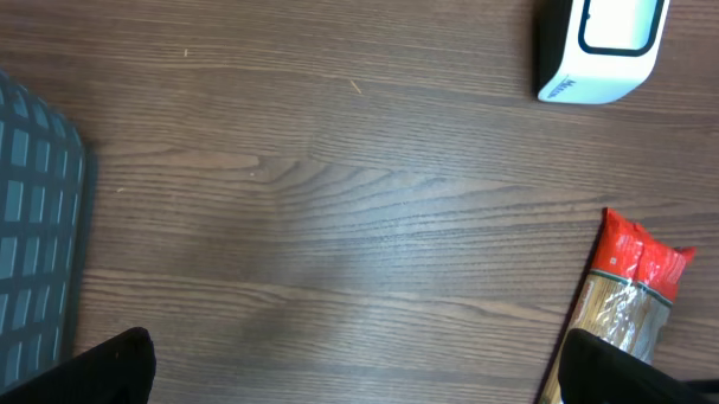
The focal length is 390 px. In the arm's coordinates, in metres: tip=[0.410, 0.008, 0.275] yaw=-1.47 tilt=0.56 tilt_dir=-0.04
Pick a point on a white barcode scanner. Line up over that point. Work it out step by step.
White barcode scanner: pixel (599, 34)
Spot straight below the gripper: (325, 278)
Error right in the image ≈ 0.242 m
Error up in the image ≈ 0.224 m
Image right, in the arm's axes = (cos(yaw), sin(yaw)) = (cos(-1.47), sin(-1.47)) = (0.101, -0.995)
Image up, in the arm's axes = (-sin(yaw), cos(yaw)) = (0.995, 0.101)
Move = error right * image right + error up * image up = 0.242 * (0.101, -0.995) + 0.224 * (0.995, 0.101) = (0.247, -0.218) m
New position = tip + move = (0.410, 0.008) + (0.247, -0.218) = (0.657, -0.210) m
Length of the move = sqrt(0.247^2 + (-0.218)^2) = 0.329 m
Lined up before the move (within 0.02 m)? 0.329 >= 0.02, so no
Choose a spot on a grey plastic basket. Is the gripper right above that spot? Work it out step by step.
Grey plastic basket: pixel (27, 149)
Spot straight below the gripper: (325, 278)
Error right in the image ≈ -0.213 m
Error up in the image ≈ 0.094 m
Image right, in the arm's axes = (cos(yaw), sin(yaw)) = (cos(-1.47), sin(-1.47)) = (0.101, -0.995)
Image up, in the arm's axes = (-sin(yaw), cos(yaw)) = (0.995, 0.101)
Move = error right * image right + error up * image up = -0.213 * (0.101, -0.995) + 0.094 * (0.995, 0.101) = (0.072, 0.221) m
New position = tip + move = (0.410, 0.008) + (0.072, 0.221) = (0.482, 0.229) m
Length of the move = sqrt(0.072^2 + 0.221^2) = 0.232 m
Lined up (within 0.02 m)? 0.232 >= 0.02, so no
